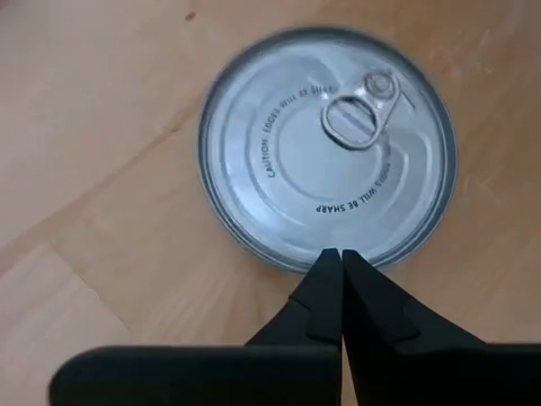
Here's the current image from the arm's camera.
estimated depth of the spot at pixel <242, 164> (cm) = 13.3
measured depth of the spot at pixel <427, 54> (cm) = 16.7
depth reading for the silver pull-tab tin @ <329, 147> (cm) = 13.0
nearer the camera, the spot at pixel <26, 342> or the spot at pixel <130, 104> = spot at pixel <26, 342>
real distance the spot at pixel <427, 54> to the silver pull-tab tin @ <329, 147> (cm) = 8.2
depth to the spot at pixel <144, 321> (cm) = 13.5
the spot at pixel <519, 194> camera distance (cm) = 14.9
